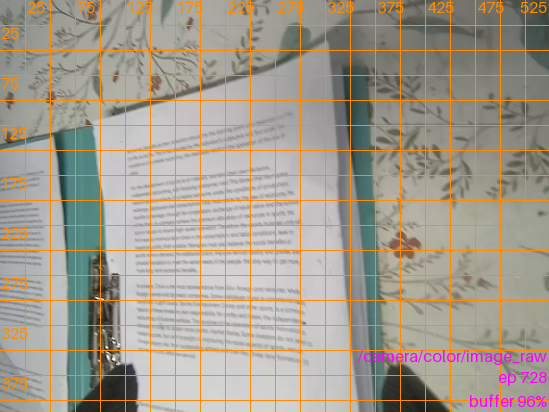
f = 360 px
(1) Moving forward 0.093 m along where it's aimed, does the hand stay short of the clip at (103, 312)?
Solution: Yes
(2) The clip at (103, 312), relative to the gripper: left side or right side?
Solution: Left
